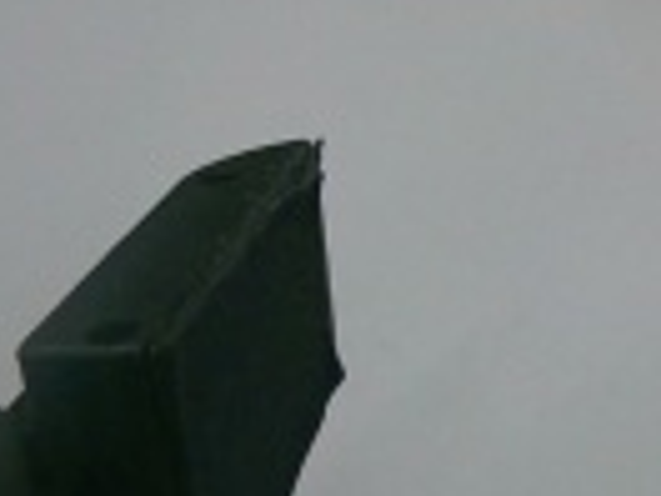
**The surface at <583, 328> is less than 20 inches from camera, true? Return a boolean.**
True

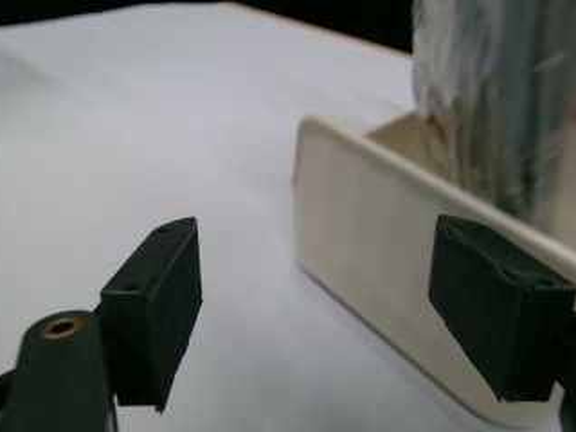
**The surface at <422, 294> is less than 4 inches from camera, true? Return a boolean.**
False

